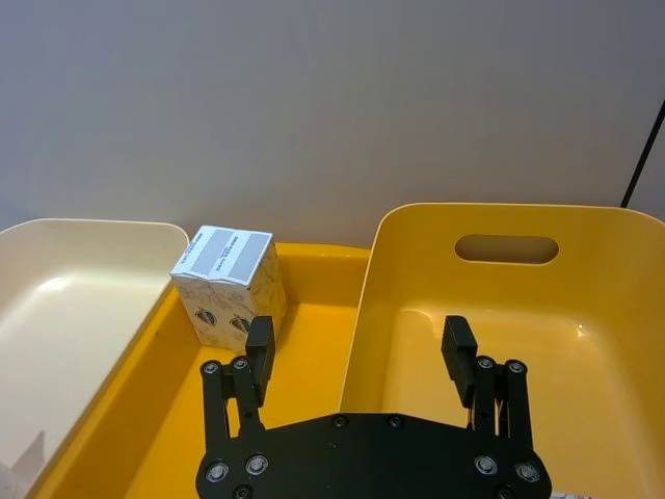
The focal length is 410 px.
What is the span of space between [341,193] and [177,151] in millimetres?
148

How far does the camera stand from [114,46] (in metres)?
0.300

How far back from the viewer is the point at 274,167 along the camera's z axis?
1.127ft

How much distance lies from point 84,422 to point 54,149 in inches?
10.24

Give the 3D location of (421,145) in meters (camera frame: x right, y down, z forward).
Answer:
(0.064, -0.077, 0.302)

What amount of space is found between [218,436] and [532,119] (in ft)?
0.874

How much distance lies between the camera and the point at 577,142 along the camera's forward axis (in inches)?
10.88

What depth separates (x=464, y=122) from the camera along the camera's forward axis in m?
0.283

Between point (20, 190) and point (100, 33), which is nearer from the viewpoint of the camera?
point (100, 33)

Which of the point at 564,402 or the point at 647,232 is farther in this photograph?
the point at 564,402

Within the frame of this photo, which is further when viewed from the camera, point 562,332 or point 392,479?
point 562,332

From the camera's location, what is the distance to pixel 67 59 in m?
0.316

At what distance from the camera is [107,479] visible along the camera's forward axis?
275 mm

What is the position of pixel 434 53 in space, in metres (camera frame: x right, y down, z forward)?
(0.064, -0.125, 0.258)

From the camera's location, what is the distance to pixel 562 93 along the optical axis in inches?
10.12

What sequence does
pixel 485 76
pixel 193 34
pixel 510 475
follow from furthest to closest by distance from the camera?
pixel 193 34 > pixel 485 76 > pixel 510 475

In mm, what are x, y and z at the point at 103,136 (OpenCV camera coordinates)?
(-206, -101, 360)

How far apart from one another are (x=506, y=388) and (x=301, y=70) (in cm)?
24.0

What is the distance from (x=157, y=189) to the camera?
1.279 ft

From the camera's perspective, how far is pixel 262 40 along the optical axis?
0.901 feet

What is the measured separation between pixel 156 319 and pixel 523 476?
297mm

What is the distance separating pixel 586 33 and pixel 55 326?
53.1 centimetres

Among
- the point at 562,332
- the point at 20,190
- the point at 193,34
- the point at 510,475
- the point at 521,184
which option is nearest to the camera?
the point at 510,475
